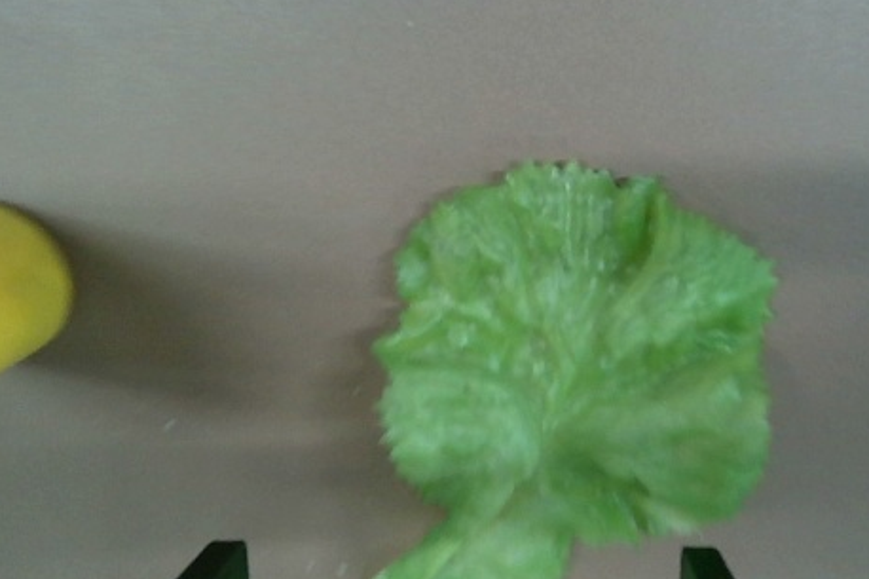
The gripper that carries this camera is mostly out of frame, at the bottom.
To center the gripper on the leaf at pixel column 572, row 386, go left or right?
Right.

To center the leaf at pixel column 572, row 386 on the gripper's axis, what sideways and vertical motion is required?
Right: 2.7 centimeters, up: 2.7 centimeters.

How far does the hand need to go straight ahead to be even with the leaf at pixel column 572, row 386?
5.5 centimeters.

